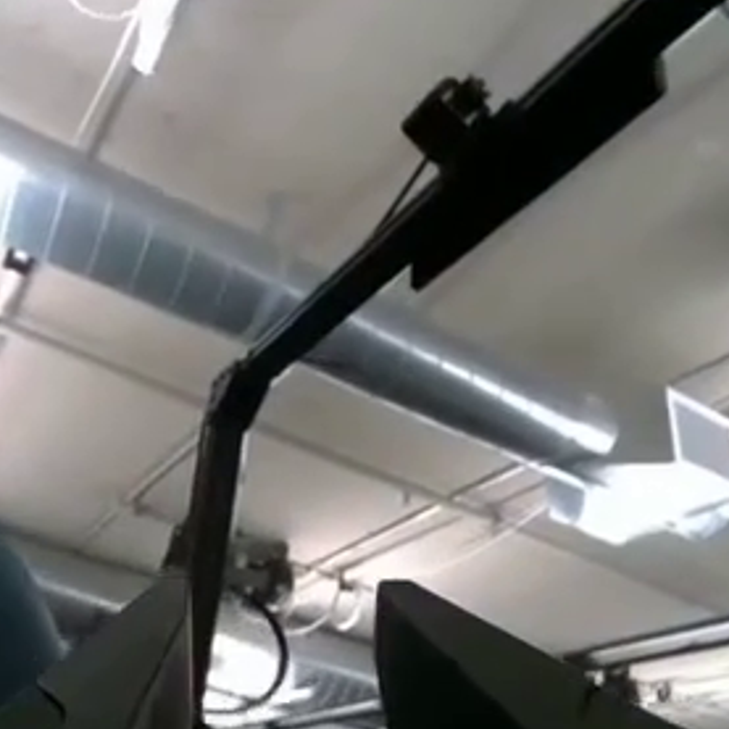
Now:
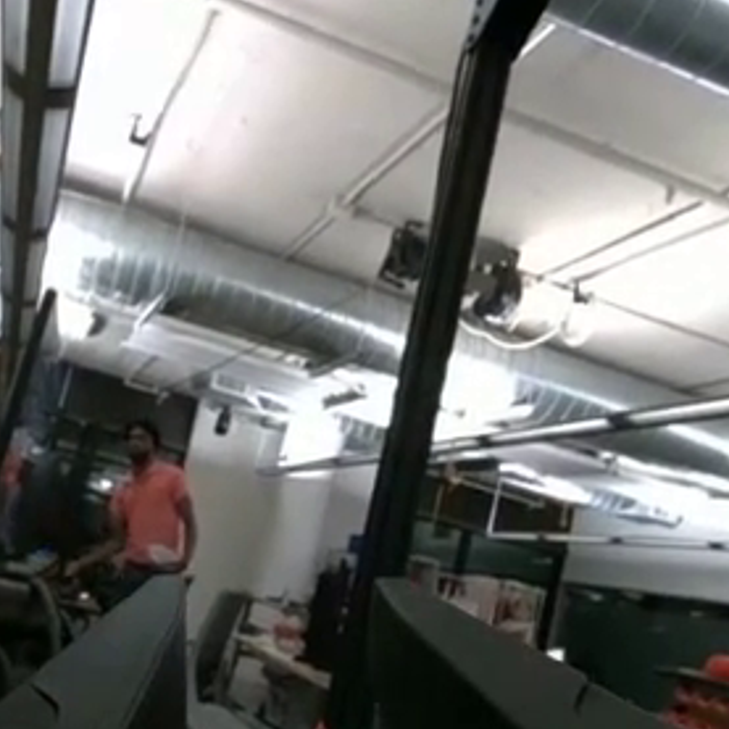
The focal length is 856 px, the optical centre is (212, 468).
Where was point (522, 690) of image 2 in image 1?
on the gripper
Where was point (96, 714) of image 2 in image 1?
on the gripper
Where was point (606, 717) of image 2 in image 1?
on the gripper
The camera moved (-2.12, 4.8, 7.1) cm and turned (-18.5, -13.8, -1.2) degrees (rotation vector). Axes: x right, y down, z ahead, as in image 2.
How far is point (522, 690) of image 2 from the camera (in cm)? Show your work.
Match in image 1: it moves with the camera, so can't triangulate
Depth ≈ 7.3 cm
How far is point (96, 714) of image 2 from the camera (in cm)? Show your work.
Match in image 1: it moves with the camera, so can't triangulate
Depth ≈ 6.9 cm
